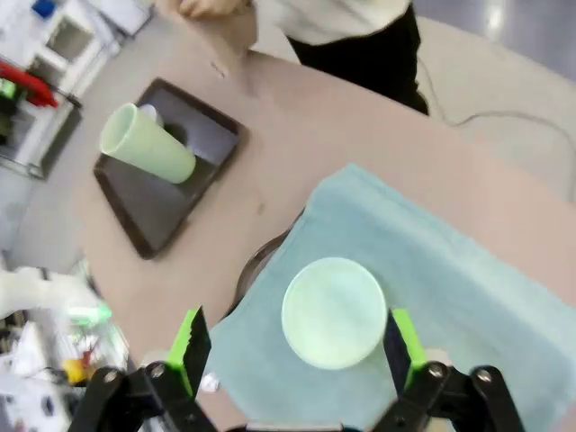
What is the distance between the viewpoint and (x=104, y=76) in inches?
117.52

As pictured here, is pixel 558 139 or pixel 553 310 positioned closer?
pixel 553 310

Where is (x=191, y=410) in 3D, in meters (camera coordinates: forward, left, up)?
(0.077, 0.028, -0.051)

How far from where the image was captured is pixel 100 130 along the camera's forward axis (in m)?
2.577

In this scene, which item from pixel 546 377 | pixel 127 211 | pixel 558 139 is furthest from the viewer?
pixel 558 139

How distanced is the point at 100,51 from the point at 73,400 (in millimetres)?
3750

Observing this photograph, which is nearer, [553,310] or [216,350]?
[553,310]

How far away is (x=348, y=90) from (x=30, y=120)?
4088 mm

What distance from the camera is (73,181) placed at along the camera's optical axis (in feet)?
8.358

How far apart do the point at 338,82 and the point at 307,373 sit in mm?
418

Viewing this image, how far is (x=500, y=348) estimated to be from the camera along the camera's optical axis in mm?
278

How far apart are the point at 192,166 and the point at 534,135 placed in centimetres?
133.2

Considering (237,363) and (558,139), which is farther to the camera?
(558,139)

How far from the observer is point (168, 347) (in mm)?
474

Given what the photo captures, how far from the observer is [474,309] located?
30.2cm

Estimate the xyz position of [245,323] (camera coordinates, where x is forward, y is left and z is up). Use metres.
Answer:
(0.411, 0.061, -0.130)

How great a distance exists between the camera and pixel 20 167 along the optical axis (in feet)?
9.558

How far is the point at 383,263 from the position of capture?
360 millimetres

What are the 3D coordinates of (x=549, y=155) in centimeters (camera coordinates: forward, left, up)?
(102.6, -105.8, 28.2)

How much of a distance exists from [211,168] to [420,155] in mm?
331

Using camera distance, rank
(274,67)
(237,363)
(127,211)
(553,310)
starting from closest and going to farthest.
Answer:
(553,310) < (237,363) < (274,67) < (127,211)

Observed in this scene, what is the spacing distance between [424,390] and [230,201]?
444 mm

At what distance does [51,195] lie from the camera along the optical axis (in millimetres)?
2736
